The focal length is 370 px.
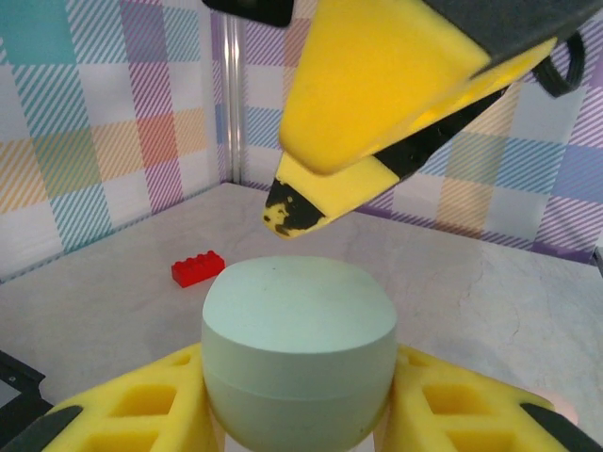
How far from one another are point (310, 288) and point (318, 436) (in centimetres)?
2.8

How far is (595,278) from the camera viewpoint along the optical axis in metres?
0.535

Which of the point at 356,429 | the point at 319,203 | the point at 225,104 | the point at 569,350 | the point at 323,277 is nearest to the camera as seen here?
the point at 356,429

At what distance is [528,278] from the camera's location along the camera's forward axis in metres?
0.528

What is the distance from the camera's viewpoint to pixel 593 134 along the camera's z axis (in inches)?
22.63

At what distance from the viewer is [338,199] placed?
158 millimetres

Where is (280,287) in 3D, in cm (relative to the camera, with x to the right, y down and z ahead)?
(-0.3, 1.3, 7.8)

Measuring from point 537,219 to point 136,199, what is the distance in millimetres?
718

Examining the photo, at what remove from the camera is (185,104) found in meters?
0.727

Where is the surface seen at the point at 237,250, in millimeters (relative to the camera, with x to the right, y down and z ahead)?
(-90, 35, 570)

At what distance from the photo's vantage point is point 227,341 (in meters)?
0.060

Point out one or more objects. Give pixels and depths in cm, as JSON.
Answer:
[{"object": "closed mint-green charging case", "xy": [301, 348], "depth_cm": 5.7}, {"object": "red toy brick", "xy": [198, 267], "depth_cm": 48.4}]

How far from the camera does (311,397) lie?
0.057m

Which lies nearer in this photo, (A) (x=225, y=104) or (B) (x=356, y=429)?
(B) (x=356, y=429)

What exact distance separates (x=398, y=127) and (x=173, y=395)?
0.066 metres

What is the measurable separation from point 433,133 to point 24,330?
0.451m

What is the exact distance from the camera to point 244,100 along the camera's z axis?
834 mm

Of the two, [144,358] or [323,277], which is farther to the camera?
[144,358]
